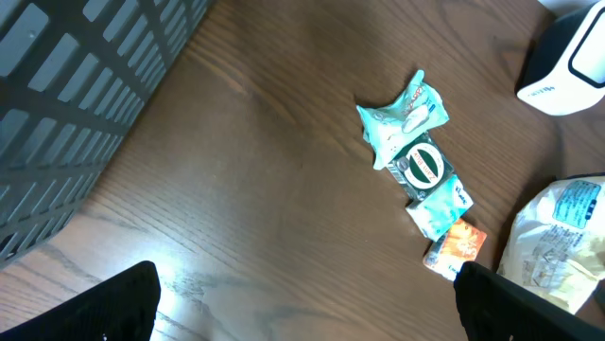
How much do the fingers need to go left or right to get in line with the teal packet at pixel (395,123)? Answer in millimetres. Right by 105 millimetres
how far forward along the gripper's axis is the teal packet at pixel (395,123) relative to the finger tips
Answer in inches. 10.8 inches
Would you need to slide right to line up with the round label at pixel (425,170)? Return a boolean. True
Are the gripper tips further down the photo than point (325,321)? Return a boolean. False
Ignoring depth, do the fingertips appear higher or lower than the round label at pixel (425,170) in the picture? Lower
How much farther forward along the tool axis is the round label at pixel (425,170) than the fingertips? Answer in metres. 0.268 metres
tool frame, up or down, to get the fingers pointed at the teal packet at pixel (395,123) Down
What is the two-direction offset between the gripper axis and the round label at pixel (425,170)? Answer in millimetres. Right by 148 millimetres, down by 93 millimetres
